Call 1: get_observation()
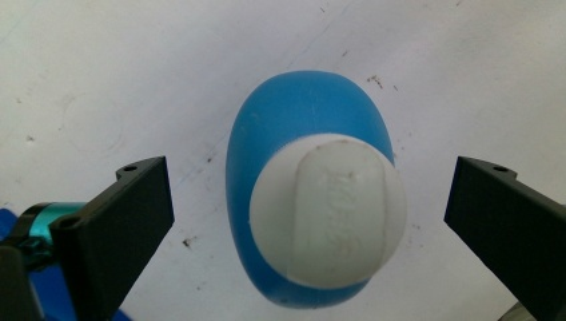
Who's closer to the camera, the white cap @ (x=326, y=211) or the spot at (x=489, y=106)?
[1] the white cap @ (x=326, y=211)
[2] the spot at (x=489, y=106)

[1] the white cap @ (x=326, y=211)

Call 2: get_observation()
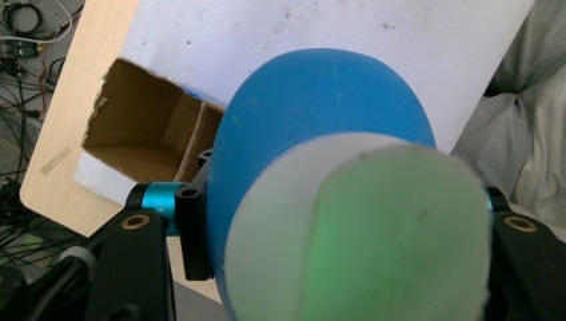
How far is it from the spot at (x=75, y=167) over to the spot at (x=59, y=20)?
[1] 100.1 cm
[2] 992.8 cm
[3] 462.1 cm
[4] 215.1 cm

[1] 100.1 cm

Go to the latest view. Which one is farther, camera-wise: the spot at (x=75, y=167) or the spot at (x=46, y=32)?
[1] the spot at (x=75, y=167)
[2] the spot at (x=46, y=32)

[2] the spot at (x=46, y=32)

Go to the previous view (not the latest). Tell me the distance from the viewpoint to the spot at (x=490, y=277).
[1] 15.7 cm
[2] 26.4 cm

[2] 26.4 cm

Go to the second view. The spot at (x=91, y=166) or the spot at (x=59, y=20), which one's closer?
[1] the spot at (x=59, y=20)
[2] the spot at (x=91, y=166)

[2] the spot at (x=91, y=166)

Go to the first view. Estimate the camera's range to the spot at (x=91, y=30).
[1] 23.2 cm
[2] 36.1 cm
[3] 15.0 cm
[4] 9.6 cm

[1] 23.2 cm

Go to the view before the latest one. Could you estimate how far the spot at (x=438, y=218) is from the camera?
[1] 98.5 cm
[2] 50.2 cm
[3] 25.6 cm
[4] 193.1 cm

[3] 25.6 cm

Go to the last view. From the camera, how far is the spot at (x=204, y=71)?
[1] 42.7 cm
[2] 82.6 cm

[1] 42.7 cm

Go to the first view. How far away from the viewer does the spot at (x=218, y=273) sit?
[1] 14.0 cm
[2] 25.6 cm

[2] 25.6 cm

